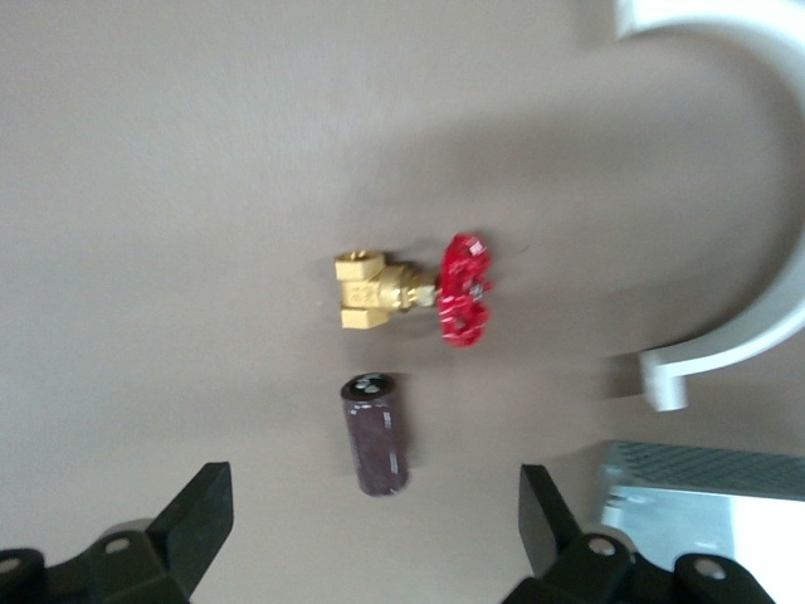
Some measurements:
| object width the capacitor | 30 mm. |
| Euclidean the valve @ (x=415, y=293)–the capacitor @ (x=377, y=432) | 81 mm. |
